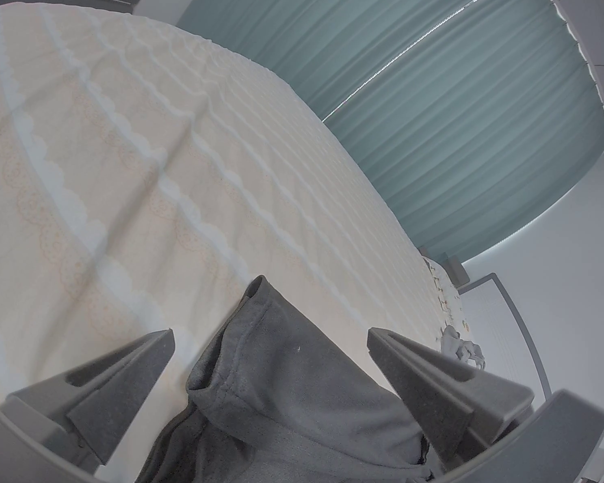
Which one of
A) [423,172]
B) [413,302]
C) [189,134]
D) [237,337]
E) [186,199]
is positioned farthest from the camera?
[423,172]

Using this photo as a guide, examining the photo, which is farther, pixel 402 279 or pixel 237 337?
pixel 402 279

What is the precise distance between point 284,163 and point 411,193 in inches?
60.36

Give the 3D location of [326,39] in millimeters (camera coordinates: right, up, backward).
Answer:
(231, 1402, -1116)

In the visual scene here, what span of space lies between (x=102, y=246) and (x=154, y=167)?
76mm

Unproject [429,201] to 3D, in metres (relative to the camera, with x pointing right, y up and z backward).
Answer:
(1.019, 0.300, -1.558)

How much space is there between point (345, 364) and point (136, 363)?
177mm

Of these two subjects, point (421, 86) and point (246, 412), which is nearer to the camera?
point (246, 412)

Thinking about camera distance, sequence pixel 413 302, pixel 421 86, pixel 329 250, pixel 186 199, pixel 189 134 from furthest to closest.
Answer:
pixel 421 86, pixel 413 302, pixel 329 250, pixel 189 134, pixel 186 199

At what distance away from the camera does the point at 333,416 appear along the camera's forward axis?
0.145m

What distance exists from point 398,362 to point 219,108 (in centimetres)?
34.5

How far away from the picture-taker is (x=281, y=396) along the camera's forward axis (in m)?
0.120

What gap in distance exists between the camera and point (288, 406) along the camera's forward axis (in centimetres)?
11.9

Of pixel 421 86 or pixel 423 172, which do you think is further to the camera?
pixel 423 172

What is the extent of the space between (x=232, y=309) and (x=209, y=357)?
0.127 feet

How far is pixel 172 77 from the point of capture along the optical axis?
0.667 feet

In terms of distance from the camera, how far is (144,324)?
0.089 metres

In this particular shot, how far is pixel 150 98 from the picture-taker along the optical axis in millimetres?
156

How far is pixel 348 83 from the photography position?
1258mm

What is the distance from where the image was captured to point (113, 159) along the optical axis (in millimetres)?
104

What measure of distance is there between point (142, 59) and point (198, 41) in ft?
1.101

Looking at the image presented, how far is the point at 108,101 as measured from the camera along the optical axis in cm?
11.2

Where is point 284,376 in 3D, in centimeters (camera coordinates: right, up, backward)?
(-0.9, -9.3, -13.2)
